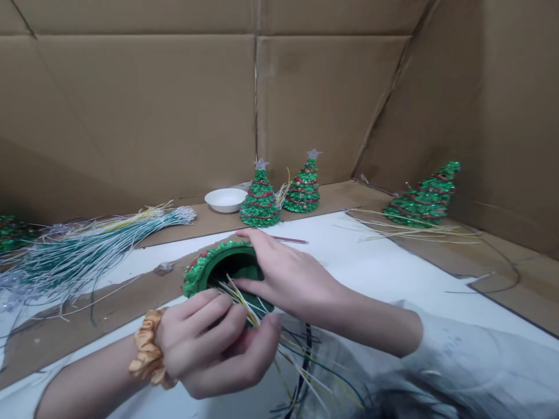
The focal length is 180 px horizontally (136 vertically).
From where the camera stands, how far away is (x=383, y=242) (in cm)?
42.8

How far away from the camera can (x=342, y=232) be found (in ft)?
1.465

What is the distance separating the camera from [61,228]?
35.7 cm

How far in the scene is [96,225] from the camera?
1.223ft

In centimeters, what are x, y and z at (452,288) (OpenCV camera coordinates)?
(24.9, 15.7, 34.6)

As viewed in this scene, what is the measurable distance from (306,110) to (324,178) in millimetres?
279

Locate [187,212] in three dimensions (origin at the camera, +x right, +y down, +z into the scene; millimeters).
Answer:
(-225, 10, 414)

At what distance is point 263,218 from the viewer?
1.373 feet

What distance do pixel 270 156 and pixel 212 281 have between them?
433 millimetres

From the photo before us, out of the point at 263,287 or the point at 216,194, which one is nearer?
the point at 263,287

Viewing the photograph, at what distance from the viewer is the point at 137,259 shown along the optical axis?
0.312 metres

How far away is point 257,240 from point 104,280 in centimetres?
32.0

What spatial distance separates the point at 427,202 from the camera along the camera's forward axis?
0.452 m

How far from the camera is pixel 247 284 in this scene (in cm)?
18.8

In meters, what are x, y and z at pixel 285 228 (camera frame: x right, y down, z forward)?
(0.010, 0.060, 0.441)

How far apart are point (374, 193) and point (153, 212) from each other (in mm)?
630

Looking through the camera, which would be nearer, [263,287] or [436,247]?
[263,287]

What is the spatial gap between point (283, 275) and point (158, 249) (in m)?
0.319

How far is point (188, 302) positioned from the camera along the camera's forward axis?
0.429ft

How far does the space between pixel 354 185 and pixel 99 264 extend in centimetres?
73.9
